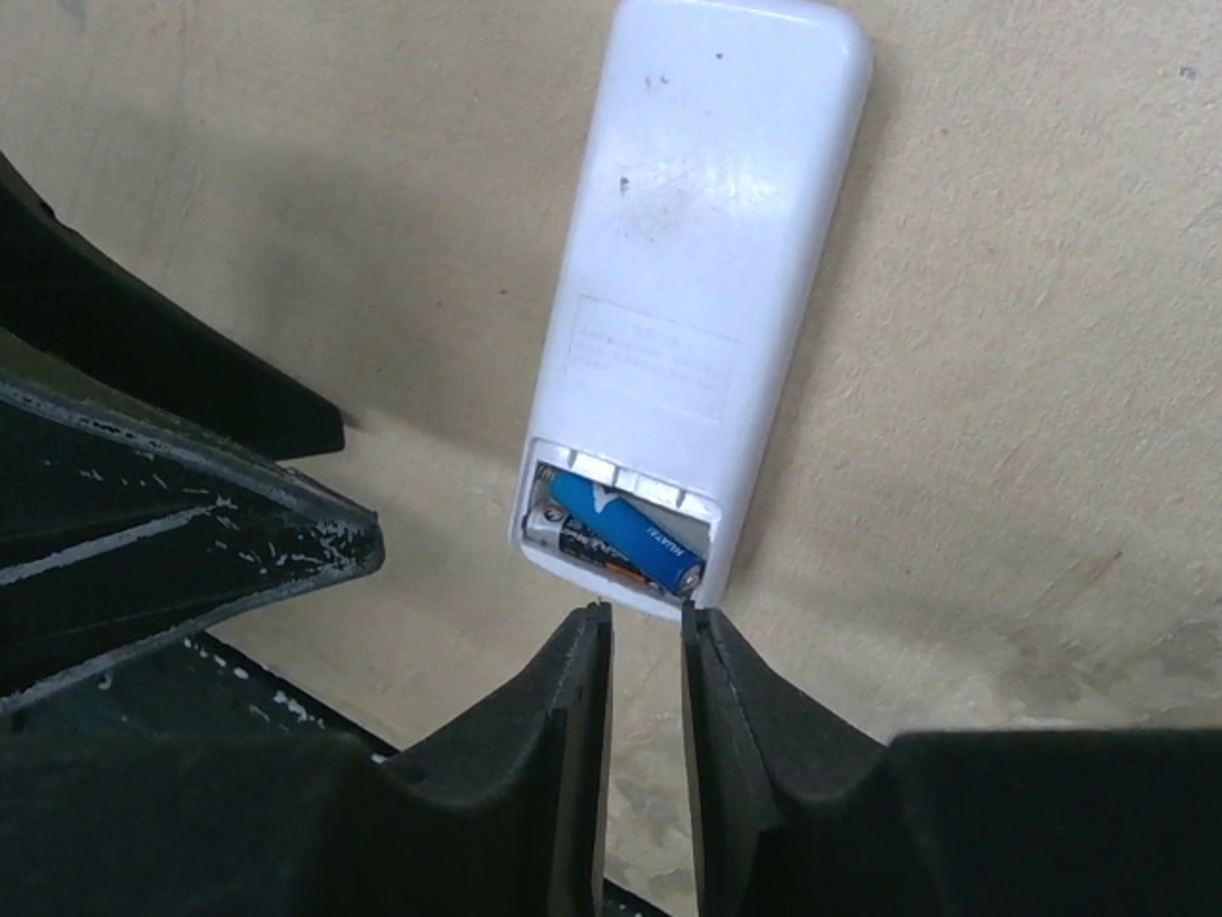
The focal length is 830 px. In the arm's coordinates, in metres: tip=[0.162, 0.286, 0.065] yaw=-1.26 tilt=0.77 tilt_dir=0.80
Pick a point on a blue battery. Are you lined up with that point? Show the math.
Blue battery: pixel (627, 530)
Where the gripper would land if lowered vertically: (721, 566)
Error right in the image ≈ -0.022 m
Error up in the image ≈ 0.007 m
Image right, in the arm's axes = (cos(yaw), sin(yaw)) = (cos(-1.26), sin(-1.26)) = (0.306, -0.952)
Image up, in the arm's axes = (-sin(yaw), cos(yaw)) = (0.952, 0.306)
Move = error right × image right + error up × image up = -0.022 × (0.306, -0.952) + 0.007 × (0.952, 0.306) = (0.000, 0.023) m
Target = tip + move = (0.162, 0.286) + (0.000, 0.023) = (0.162, 0.309) m
Length of the move = √(0.000² + 0.023²) = 0.023 m
Lined up (within 0.02 m)? 0.023 ≥ 0.02, so no
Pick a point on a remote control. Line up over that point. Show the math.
Remote control: pixel (694, 249)
Where the gripper would land if lowered vertically: (721, 566)
Error right in the image ≈ -0.005 m
Error up in the image ≈ 0.068 m
Image right, in the arm's axes = (cos(yaw), sin(yaw)) = (cos(-1.26), sin(-1.26)) = (0.306, -0.952)
Image up, in the arm's axes = (-sin(yaw), cos(yaw)) = (0.952, 0.306)
Move = error right × image right + error up × image up = -0.005 × (0.306, -0.952) + 0.068 × (0.952, 0.306) = (0.063, 0.026) m
Target = tip + move = (0.162, 0.286) + (0.063, 0.026) = (0.225, 0.312) m
Length of the move = √(0.063² + 0.026²) = 0.068 m
Lined up already (within 0.02 m)? 0.068 ≥ 0.02, so no
